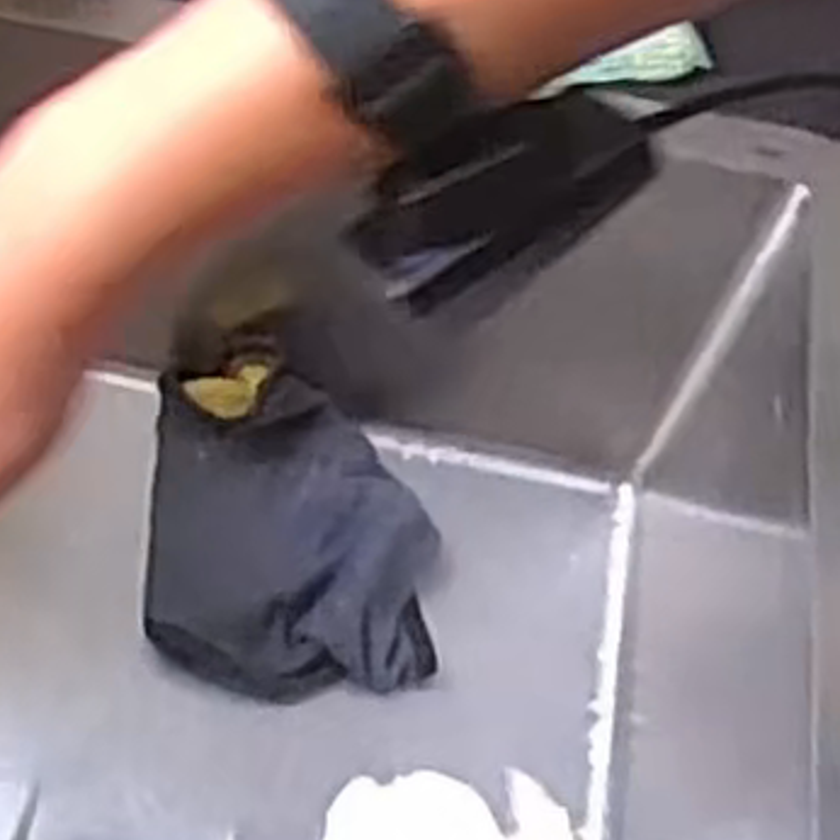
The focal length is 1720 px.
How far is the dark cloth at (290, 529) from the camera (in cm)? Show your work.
Edge pixels: (273, 358), (273, 704)
Actual size ≈ 13.5 cm
Size in the image = 704 − 358 = 346 px
Distance from the camera = focal length × actual size ÷ size in the image = 1720 × 13.5 ÷ 346 = 67.1 cm
